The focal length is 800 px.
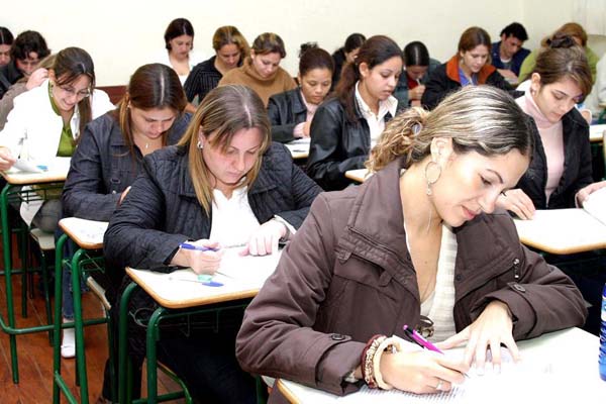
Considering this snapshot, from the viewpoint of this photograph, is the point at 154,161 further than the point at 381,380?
Yes

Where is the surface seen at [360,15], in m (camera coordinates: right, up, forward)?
(0.55, 1.79, 7.66)

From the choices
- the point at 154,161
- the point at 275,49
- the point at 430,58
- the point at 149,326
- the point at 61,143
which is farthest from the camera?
the point at 430,58

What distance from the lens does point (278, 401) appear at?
1549 millimetres

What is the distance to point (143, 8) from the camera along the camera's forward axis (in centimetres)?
662

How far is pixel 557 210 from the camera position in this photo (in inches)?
116

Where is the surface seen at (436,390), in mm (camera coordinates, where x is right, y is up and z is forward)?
(237, -333, 1411)

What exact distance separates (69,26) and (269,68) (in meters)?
1.89

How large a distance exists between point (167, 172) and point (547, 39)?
162 inches

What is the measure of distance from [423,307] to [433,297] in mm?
32

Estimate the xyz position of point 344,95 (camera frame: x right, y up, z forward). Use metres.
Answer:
(0.20, 0.52, 3.89)

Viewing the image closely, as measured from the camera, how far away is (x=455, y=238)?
176 centimetres

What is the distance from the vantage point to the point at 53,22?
6293 mm

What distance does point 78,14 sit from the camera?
20.9 feet

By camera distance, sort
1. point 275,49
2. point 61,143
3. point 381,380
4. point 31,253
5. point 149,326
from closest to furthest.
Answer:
point 381,380 → point 149,326 → point 61,143 → point 31,253 → point 275,49

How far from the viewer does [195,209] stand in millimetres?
2408

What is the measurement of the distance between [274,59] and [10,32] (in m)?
2.17

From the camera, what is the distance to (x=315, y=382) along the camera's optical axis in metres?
1.42

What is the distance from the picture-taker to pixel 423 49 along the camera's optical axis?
6.83 meters

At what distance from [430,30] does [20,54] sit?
4.19m

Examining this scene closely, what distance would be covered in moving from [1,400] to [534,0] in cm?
699

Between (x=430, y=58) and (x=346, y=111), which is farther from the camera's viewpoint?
(x=430, y=58)

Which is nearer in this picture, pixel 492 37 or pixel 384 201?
pixel 384 201
